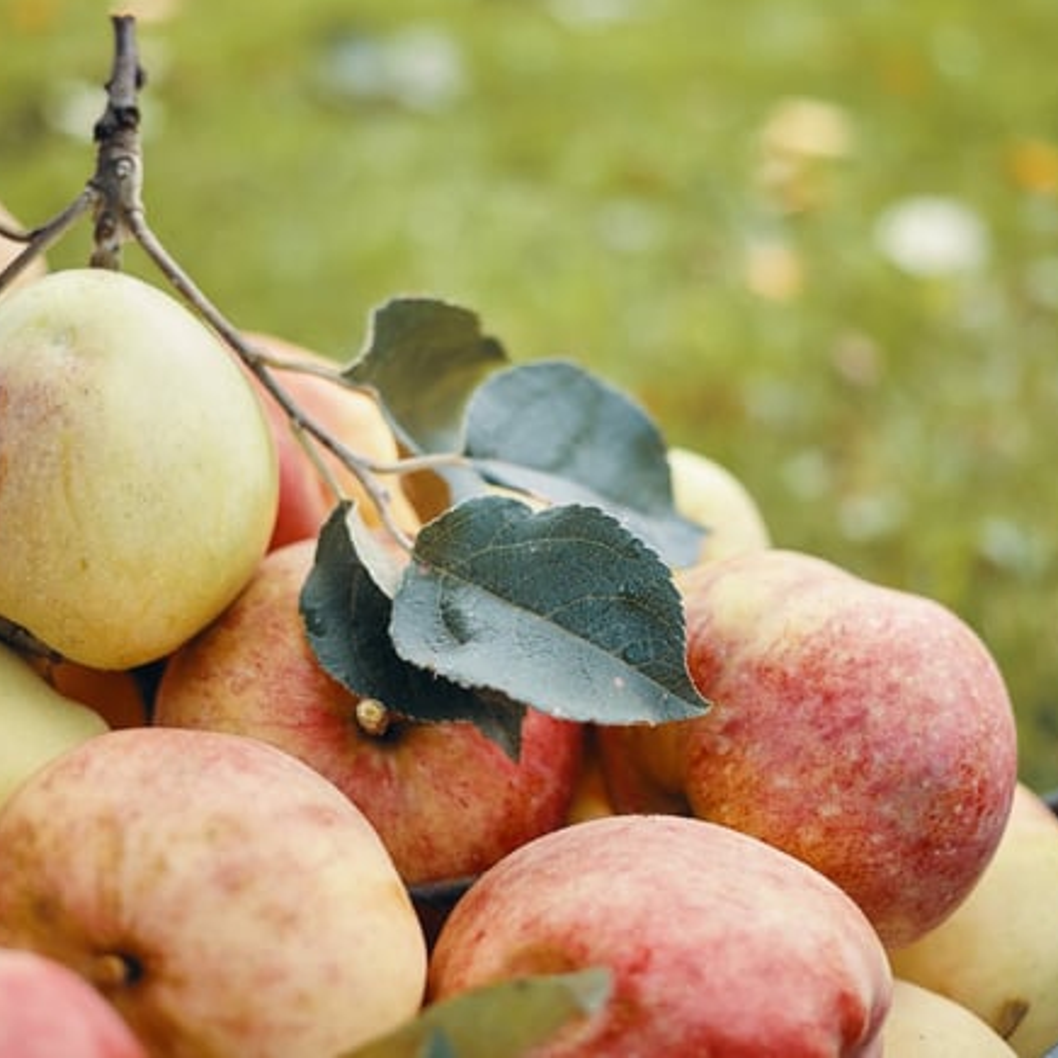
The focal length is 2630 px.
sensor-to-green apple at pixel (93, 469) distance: 46 cm.
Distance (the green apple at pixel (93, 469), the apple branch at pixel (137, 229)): 6 cm.
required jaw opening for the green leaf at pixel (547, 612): 4 cm.
